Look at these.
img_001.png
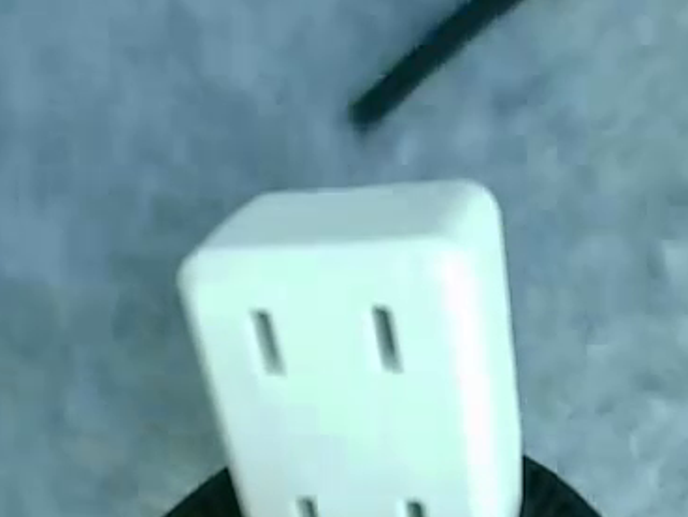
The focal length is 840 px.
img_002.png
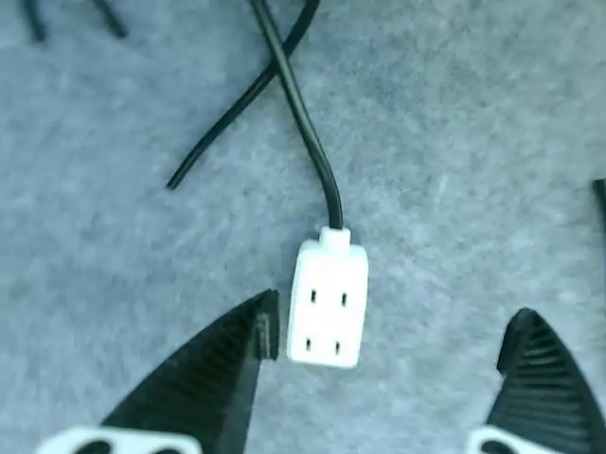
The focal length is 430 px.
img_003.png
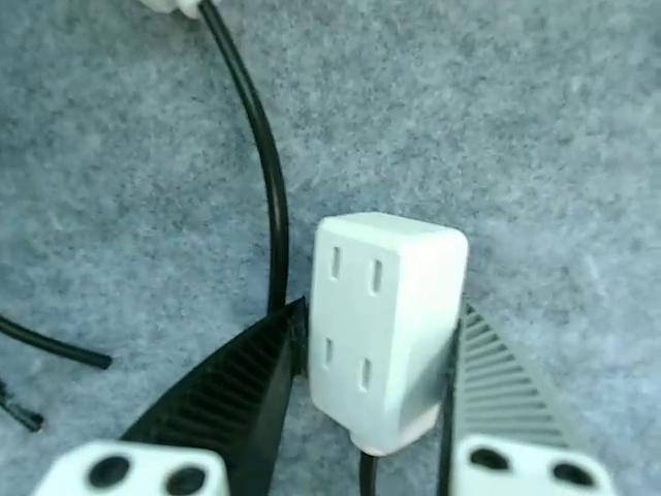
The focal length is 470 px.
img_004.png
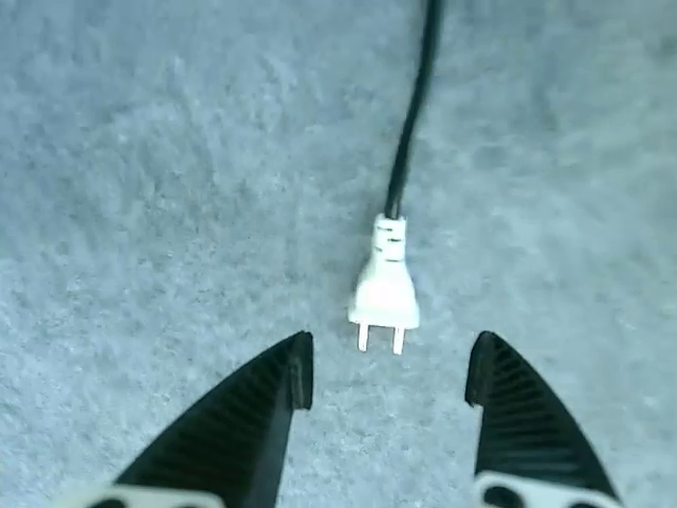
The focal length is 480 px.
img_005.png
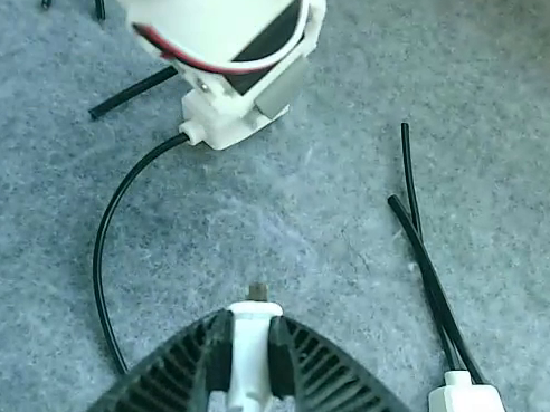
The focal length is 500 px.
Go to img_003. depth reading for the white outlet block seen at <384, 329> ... 0.10 meters
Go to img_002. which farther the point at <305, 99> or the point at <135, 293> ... the point at <135, 293>
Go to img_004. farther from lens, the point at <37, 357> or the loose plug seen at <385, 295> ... the point at <37, 357>
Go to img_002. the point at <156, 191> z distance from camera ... 0.17 meters
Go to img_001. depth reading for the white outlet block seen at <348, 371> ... 0.09 meters
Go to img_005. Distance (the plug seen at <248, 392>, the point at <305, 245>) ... 0.13 meters
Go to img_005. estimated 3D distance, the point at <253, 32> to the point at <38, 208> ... 0.12 meters
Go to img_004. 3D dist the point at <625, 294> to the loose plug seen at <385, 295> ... 0.09 meters
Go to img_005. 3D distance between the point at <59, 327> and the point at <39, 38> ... 0.14 meters
